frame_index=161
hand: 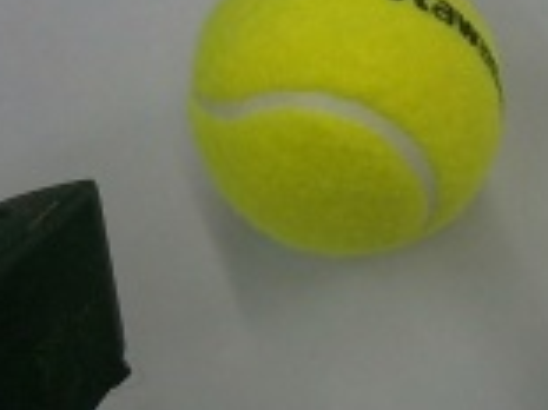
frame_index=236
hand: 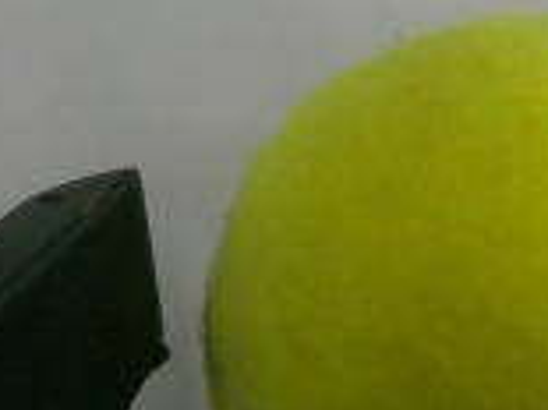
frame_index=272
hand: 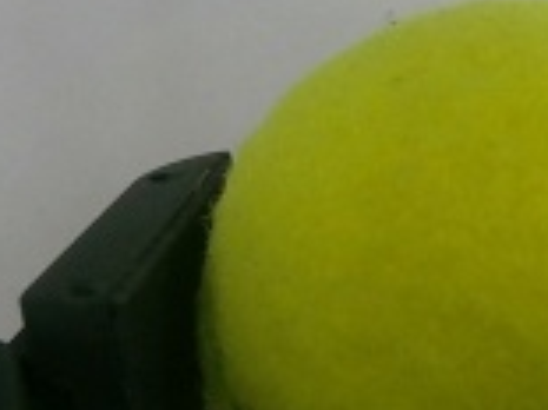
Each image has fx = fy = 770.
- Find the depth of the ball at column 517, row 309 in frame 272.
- That's 6.1cm.
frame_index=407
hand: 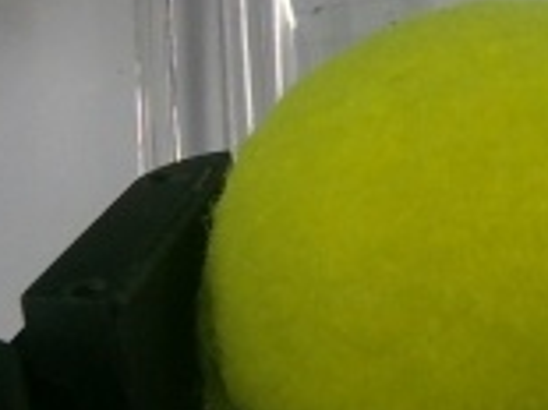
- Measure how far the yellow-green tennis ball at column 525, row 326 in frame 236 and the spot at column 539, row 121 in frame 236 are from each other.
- 1.9cm or so.
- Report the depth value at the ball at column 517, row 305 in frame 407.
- That's 6.2cm.
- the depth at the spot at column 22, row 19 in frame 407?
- About 25.7cm from the camera.
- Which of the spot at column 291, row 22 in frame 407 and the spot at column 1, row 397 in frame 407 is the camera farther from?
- The spot at column 291, row 22 in frame 407 is the farther one.
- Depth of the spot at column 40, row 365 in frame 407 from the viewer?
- Around 7.7cm.
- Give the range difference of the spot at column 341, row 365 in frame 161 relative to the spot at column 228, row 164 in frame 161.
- The spot at column 341, row 365 in frame 161 is 2.9cm farther back.
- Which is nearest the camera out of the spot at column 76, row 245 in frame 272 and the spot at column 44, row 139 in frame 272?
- The spot at column 76, row 245 in frame 272, I think.
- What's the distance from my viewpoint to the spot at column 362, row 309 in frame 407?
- Roughly 6.6cm from the viewpoint.
